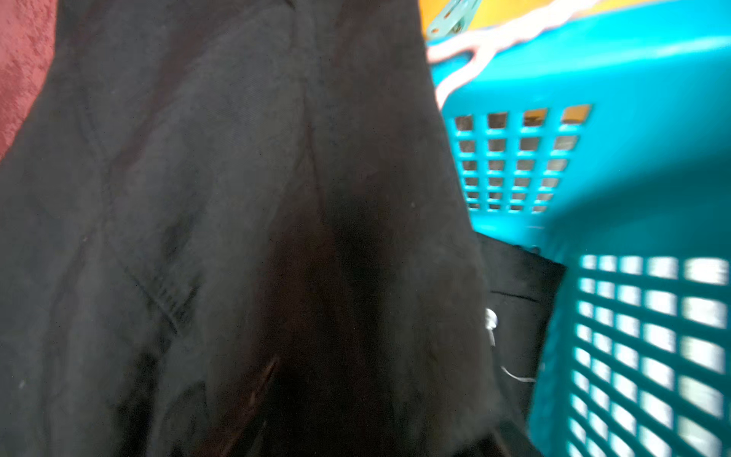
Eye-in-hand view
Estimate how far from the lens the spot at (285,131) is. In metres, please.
Somewhere near 0.081 metres.
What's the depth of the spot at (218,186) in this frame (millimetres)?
Close to 85 millimetres.
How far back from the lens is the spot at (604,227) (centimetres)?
Roughly 10.9 centimetres from the viewpoint.
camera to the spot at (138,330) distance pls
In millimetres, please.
Roughly 88 millimetres from the viewpoint.
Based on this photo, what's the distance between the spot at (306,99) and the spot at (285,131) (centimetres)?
Looks like 1.1 centimetres.
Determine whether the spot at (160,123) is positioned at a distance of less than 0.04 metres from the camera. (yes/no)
no
